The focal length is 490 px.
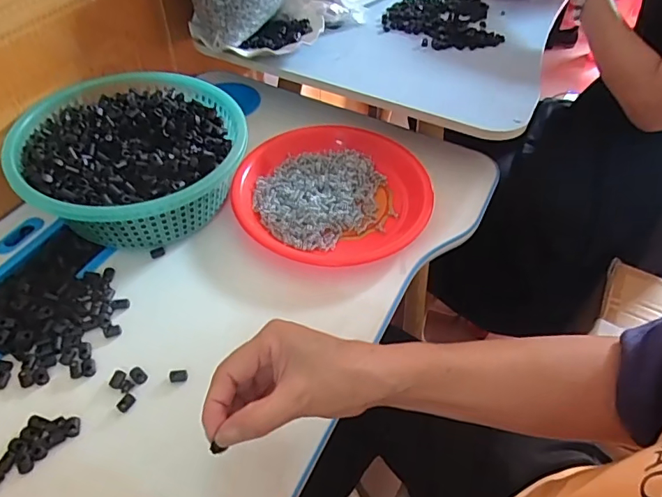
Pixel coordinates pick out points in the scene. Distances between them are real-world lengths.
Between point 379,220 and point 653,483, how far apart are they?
0.384 meters

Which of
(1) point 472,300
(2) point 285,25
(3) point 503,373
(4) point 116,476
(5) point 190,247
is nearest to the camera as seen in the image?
(3) point 503,373

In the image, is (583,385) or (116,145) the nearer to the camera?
(583,385)

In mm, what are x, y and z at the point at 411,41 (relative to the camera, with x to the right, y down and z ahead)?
(125, -319, 756)

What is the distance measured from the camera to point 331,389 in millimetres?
314

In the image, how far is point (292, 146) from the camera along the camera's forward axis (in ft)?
2.133

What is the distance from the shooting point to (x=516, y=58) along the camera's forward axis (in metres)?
0.749

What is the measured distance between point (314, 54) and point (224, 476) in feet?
1.762

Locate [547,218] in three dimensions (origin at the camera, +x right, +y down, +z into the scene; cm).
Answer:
(34.6, -4.8, 77.8)

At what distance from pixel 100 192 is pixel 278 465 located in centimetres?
31.1

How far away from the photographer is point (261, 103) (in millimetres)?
751

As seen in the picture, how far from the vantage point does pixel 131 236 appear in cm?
51.3

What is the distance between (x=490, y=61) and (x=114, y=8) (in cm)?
53.8

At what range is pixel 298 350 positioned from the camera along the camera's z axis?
1.054 ft

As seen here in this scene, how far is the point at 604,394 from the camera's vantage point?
367 mm

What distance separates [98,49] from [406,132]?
419mm

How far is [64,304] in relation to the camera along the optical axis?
0.487m

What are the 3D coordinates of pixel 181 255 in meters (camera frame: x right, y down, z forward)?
(-0.161, 0.007, 0.535)

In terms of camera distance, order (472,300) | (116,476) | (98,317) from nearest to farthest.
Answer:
(116,476)
(98,317)
(472,300)

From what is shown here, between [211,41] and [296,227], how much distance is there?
12.35 inches

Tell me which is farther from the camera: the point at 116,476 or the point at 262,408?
the point at 116,476

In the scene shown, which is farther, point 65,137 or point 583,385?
point 65,137

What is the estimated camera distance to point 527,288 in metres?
0.902
